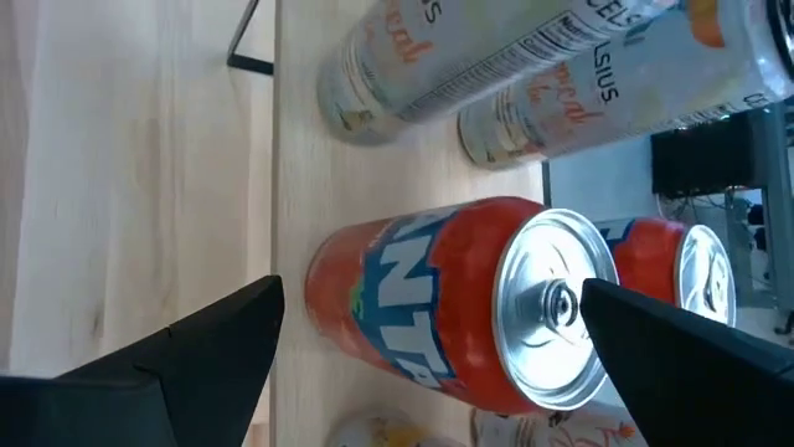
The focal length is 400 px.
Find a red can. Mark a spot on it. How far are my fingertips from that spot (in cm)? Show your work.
Where the fingertips would meet: pixel (443, 291), depth ≈ 10.9 cm
Red can: pixel (478, 312), depth ≈ 10.1 cm
Forward = object depth − fingertip depth = 10.1 − 10.9 = -0.8 cm
Right of the fingertips ≈ 0.8 cm
Down from the fingertips ≈ 0.4 cm
Total distance = √(forward² + right² + down²) = √((-0.8)² + 0.8² + 0.4²) = 1.2 cm
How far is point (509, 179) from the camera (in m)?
0.28
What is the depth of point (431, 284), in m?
0.11
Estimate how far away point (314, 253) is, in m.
0.20
